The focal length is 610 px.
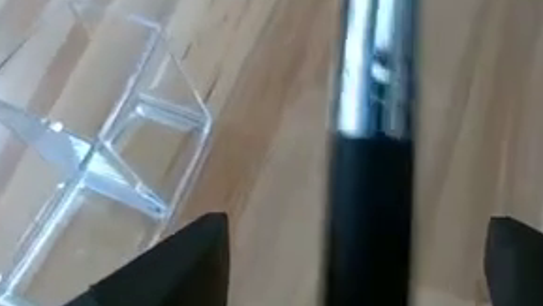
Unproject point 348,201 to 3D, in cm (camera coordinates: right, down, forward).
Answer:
(1.0, 0.6, 7.9)

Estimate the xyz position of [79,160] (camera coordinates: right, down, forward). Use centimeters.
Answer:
(-10.0, 0.4, 32.9)

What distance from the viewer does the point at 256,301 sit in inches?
10.73

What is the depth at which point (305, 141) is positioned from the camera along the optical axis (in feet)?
1.00

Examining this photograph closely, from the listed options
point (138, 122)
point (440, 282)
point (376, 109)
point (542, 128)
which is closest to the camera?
point (376, 109)

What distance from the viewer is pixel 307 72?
1.062 ft

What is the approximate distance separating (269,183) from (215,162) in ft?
0.10

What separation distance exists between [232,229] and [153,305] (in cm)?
22.1

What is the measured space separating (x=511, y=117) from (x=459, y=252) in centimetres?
7.3

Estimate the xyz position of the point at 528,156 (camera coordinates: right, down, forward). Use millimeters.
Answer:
(119, 2, 273)

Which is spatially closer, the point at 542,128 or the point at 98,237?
the point at 542,128

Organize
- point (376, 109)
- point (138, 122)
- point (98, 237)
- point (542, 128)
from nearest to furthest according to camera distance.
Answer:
point (376, 109) → point (542, 128) → point (98, 237) → point (138, 122)

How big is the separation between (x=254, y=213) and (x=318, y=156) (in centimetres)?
4.1

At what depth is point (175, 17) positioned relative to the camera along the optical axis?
0.36 metres

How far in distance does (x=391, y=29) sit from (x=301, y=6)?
0.908 ft

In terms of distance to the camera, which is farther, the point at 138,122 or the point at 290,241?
the point at 138,122

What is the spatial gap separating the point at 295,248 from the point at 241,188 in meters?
0.04

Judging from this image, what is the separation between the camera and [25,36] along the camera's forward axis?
0.38 metres

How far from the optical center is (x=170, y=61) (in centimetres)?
34.8

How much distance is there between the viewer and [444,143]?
0.29 metres

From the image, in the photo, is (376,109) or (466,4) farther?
(466,4)

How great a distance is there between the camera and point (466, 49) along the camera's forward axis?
308mm

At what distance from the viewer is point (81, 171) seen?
32.6cm
